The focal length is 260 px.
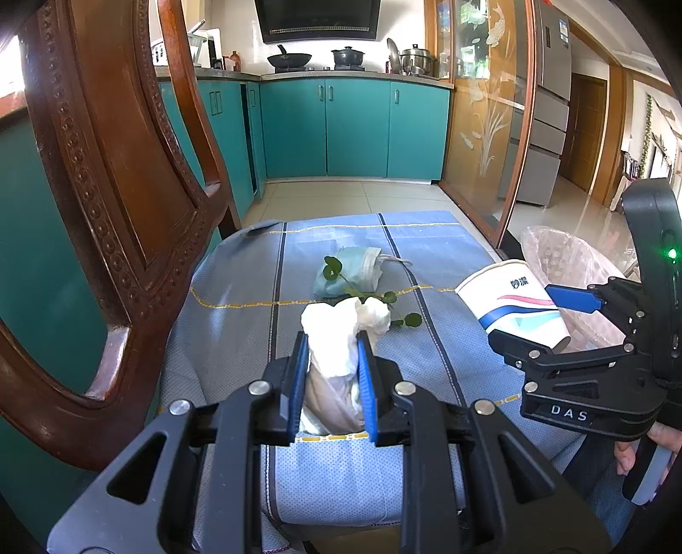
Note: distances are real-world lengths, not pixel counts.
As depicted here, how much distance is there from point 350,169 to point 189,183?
1586mm

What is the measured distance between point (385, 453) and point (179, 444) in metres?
0.168

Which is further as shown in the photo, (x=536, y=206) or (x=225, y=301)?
(x=536, y=206)

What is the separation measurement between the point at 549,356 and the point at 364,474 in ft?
0.481

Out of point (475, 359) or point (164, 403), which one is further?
point (475, 359)

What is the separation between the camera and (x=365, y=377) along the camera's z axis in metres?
0.082

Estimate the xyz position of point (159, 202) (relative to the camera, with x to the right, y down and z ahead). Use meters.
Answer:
(-0.159, -0.066, 0.199)

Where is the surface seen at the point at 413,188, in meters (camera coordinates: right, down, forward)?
(0.572, -0.590, 1.680)

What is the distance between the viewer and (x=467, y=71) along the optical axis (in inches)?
42.08

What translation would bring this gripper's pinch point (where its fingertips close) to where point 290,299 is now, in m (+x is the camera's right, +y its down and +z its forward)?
(-0.045, -0.005, 0.165)

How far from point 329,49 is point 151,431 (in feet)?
7.300

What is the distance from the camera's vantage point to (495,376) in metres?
0.199

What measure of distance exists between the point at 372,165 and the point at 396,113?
1.321 feet

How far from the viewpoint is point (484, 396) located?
186 mm

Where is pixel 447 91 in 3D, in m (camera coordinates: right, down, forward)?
(0.774, -1.209, 1.300)

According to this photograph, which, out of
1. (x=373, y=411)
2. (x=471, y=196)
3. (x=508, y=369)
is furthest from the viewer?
(x=471, y=196)

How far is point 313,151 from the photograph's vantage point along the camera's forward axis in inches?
62.93

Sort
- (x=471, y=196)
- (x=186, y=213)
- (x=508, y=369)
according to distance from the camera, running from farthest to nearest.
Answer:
1. (x=471, y=196)
2. (x=186, y=213)
3. (x=508, y=369)

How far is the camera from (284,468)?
0.153m

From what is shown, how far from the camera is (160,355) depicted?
0.160 meters

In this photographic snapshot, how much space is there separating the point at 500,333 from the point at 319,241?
0.949 ft

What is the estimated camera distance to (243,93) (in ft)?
3.425

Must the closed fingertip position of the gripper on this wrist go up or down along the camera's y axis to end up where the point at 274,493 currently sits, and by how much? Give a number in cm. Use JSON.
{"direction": "down", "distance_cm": 12.4}

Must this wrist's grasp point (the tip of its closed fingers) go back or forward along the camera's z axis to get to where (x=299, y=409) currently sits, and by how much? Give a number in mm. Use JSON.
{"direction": "back", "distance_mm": 51}

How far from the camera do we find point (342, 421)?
0.091 metres

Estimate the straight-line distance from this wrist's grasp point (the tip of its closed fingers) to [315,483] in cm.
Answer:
11.7

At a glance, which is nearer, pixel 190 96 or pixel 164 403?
pixel 164 403
